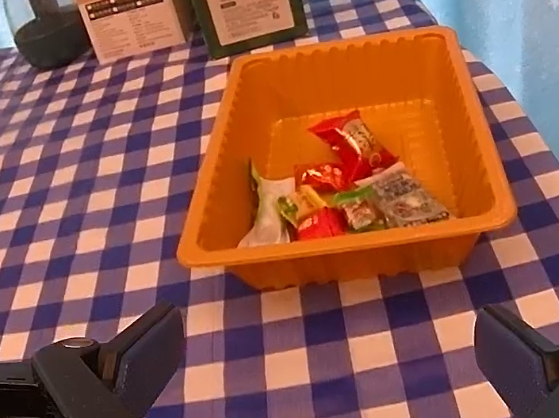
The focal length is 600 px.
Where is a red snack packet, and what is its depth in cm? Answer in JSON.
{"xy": [328, 218], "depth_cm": 42.9}
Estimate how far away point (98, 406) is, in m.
0.072
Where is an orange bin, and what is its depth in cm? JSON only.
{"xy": [407, 83], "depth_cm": 56.6}
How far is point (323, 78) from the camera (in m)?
0.570
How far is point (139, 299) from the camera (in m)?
0.437
